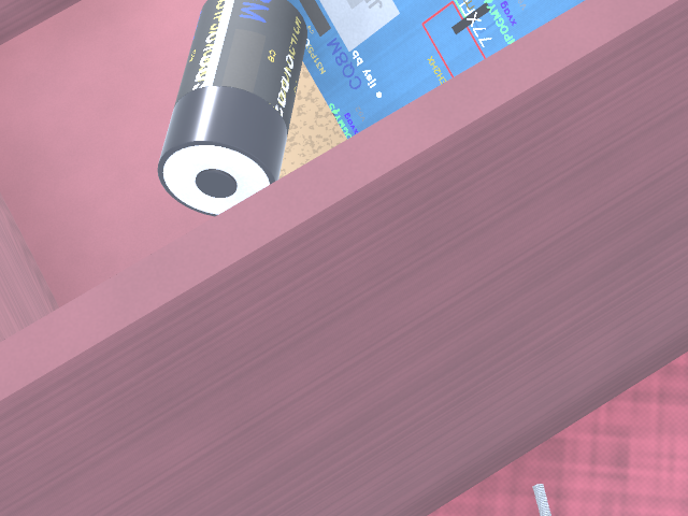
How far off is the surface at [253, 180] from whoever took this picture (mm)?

340

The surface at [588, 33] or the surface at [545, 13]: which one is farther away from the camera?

surface at [545, 13]

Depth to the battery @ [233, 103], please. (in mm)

338

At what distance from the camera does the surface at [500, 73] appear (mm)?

255

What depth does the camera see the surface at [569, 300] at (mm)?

352

